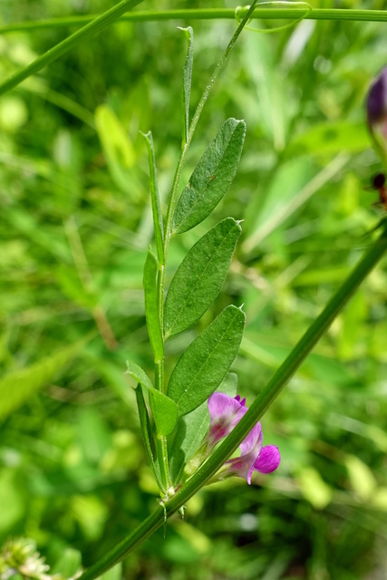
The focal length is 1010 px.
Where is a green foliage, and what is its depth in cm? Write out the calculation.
Position in the image: (200, 276)
Edges: (166, 336), (232, 218)
Size in the image = √((232 − 166)² + (336 − 218)²) = 135 px
True size ≈ 2.2 cm
Distance from the camera = focal length × true size ÷ size in the image = 1010 × 2.2 ÷ 135 = 16.5 cm
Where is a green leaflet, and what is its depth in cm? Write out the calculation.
Position in the image: (155, 198)
Edges: (149, 131), (161, 263)
Size in the image = √((161 − 149)² + (263 − 131)²) = 133 px
True size ≈ 2.0 cm
Distance from the camera = focal length × true size ÷ size in the image = 1010 × 2.0 ÷ 133 = 15.2 cm
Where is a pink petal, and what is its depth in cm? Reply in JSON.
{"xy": [252, 441], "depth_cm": 15.8}
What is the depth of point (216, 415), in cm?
16.3
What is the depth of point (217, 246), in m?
0.158
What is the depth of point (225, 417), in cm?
16.2
